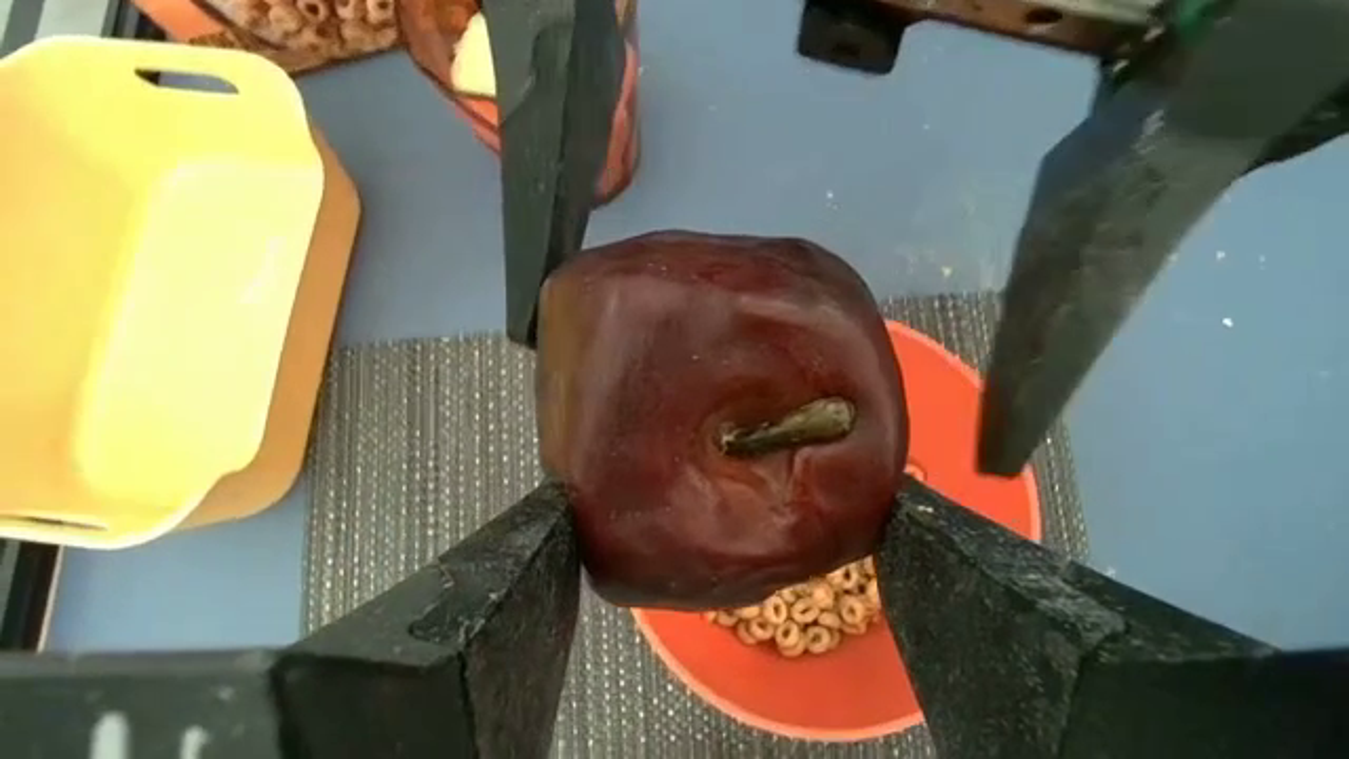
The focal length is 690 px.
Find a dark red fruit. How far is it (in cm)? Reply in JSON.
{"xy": [717, 424], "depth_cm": 8.9}
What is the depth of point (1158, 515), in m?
0.295
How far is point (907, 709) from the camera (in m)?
0.228
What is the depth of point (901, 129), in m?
0.339
